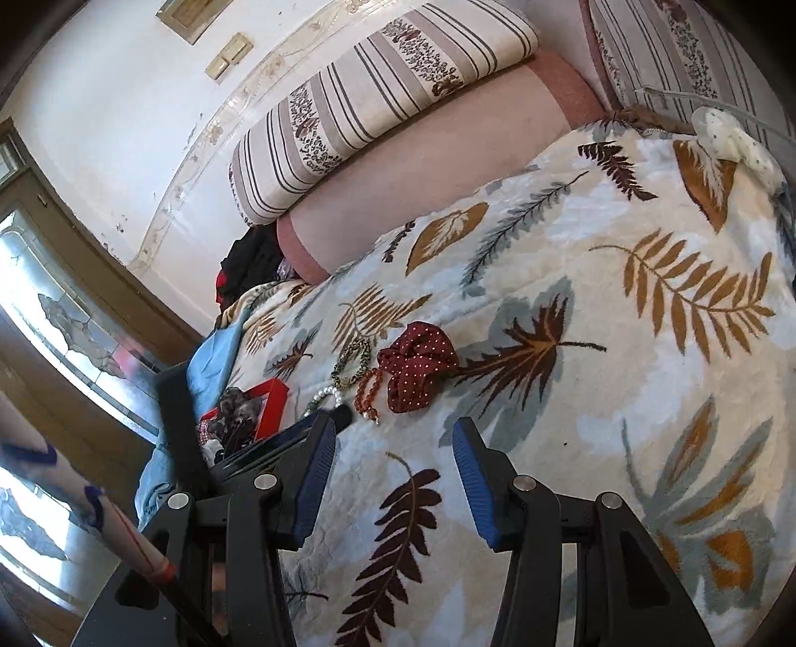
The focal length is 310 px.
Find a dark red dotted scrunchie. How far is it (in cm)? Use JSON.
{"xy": [415, 366], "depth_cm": 26.3}
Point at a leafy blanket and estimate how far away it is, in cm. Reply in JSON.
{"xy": [621, 348], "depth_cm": 17.3}
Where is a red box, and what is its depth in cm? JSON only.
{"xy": [271, 398], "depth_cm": 39.9}
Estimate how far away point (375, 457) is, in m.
0.261
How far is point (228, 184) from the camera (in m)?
0.827
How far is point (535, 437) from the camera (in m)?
0.184
